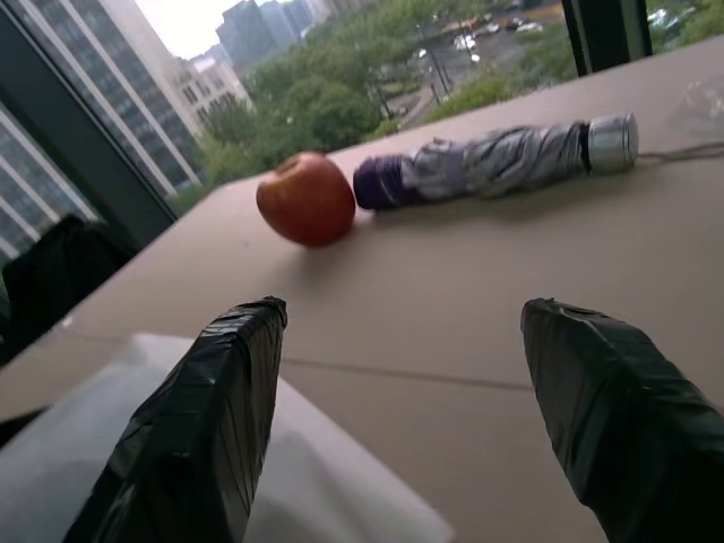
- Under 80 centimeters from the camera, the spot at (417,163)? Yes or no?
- yes
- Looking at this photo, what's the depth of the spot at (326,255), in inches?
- 16.4 inches
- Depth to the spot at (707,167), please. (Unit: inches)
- 9.9 inches
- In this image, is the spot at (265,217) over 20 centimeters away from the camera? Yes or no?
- yes
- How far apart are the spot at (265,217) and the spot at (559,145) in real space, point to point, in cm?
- 26.7 centimeters
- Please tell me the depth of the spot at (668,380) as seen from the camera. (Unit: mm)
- 61 millimeters
